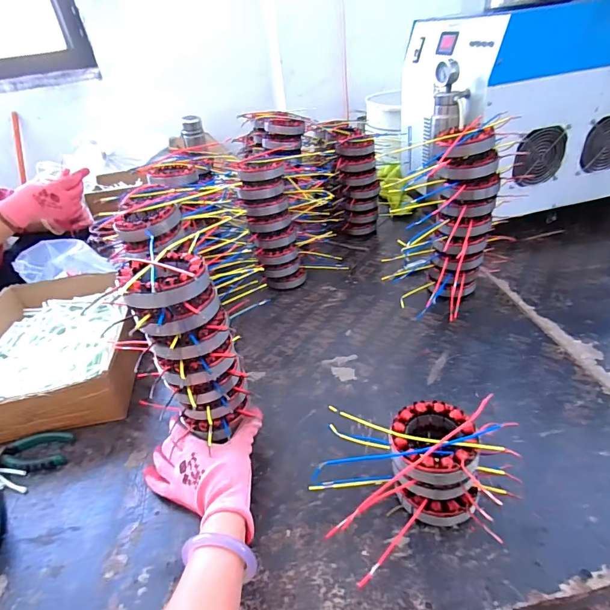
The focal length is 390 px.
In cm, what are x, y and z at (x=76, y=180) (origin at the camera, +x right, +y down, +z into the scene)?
(-44.5, -24.4, 76.9)

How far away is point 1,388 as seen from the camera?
21.40 inches

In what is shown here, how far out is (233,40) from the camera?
165.4 centimetres

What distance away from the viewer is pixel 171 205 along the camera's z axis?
0.54 m

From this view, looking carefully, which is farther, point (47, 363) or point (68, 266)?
point (68, 266)

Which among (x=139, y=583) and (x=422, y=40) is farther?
(x=422, y=40)

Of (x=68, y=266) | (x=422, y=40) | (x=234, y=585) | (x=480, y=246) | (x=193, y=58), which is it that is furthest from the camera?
(x=193, y=58)

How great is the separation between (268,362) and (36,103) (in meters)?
1.75

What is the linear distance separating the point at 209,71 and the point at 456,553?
1920 mm

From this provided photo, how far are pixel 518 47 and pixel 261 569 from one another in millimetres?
873

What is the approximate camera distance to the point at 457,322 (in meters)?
0.67

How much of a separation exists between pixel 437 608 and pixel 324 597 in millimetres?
103

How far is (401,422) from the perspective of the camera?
0.42 m

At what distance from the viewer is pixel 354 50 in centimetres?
139.2

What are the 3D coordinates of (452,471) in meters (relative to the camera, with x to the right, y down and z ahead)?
(0.139, 0.157, 0.370)

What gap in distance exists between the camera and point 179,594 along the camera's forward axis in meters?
0.32

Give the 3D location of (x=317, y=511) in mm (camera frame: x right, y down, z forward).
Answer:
(14, 231, 440)

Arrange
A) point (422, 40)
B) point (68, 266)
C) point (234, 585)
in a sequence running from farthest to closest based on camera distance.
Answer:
point (422, 40) > point (68, 266) > point (234, 585)

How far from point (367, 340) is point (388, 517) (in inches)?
11.63

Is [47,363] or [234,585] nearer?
[234,585]

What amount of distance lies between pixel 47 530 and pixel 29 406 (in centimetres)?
16.0

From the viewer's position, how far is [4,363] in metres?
0.58

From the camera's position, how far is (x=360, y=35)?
4.466 ft
